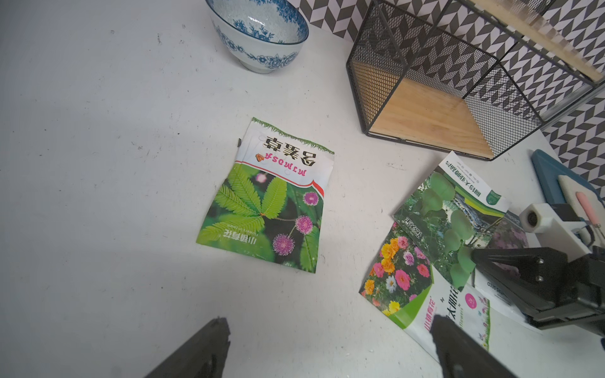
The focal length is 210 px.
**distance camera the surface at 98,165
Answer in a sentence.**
It's 0.175m away.

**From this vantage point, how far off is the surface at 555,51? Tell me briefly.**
0.240m or so.

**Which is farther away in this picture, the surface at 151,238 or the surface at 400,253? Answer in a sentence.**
My answer is the surface at 400,253.

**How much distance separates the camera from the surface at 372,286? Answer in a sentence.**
It's 0.215m away.

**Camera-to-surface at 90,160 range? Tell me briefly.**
0.175m, roughly.

